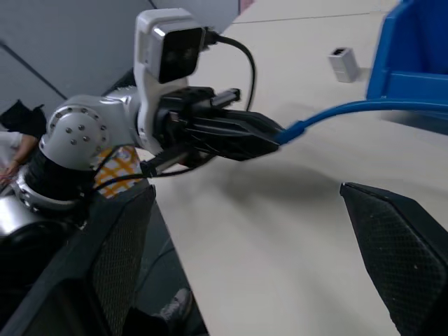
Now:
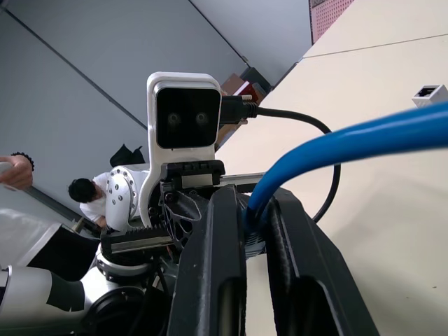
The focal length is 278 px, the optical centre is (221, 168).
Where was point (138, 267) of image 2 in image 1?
[67, 203]
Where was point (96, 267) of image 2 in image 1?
[12, 204]
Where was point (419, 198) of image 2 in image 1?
[327, 135]
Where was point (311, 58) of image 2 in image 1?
[240, 24]
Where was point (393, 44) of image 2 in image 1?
[313, 17]
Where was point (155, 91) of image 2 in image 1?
moved
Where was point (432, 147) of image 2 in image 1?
on the gripper
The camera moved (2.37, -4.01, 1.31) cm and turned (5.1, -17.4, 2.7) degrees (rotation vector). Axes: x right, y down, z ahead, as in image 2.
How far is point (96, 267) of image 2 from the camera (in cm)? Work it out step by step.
In image 1: (12, 204)
Lens distortion: small
Corrected for the turn = (12, 204) rotated by (-5.1, 17.4, -2.7) degrees = (122, 229)
Disparity in y = 229 - 267 = -38 px
Pixels from centre = 229 - 168 = 61 px
Depth = (focal length * move down - pixels from centre * move ahead) / disparity = (278 * (-4.01) - 61 * 1.31) / (-38) = (-1114.78 - 79.91) / (-38) = -1194.69 / (-38) = 31.4 cm
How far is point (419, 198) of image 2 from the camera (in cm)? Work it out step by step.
In image 1: (327, 135)
Lens distortion: small
Corrected for the turn = (327, 135) rotated by (-5.1, 17.4, -2.7) degrees = (437, 148)
Disparity in y = 148 - 198 = -50 px
Pixels from centre = 148 - 168 = -20 px
Depth = (focal length * move down - pixels from centre * move ahead) / disparity = (278 * (-4.01) - (-20) * 1.31) / (-50) = (-1114.78 - (-26.2)) / (-50) = -1088.58 / (-50) = 21.8 cm
